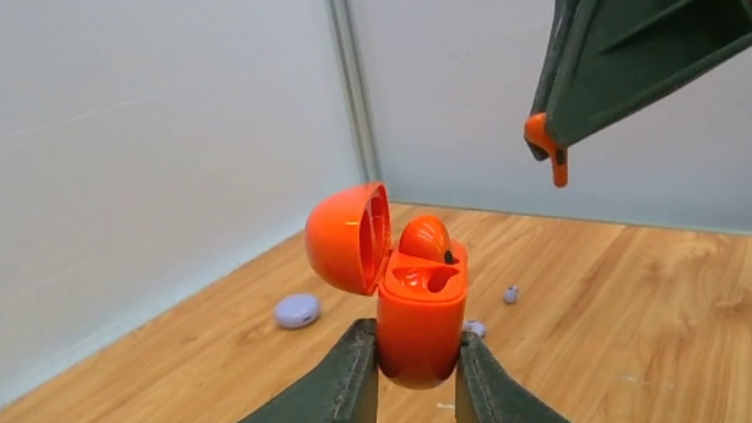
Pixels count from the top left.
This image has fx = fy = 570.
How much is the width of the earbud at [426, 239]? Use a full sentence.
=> The earbud at [426, 239] is approximately 1.2 centimeters in width.
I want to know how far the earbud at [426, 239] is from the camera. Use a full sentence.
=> In this image, the depth of the earbud at [426, 239] is roughly 13.5 centimeters.
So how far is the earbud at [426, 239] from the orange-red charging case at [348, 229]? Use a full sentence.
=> Measured in 3D, the distance from the earbud at [426, 239] to the orange-red charging case at [348, 229] is 2.0 centimeters.
